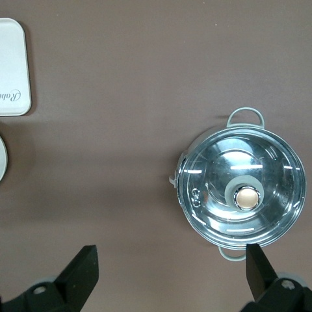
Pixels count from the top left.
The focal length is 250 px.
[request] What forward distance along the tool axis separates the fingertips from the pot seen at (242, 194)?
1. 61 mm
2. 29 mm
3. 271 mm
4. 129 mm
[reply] 3
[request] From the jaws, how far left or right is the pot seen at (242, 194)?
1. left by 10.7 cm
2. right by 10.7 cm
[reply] 2
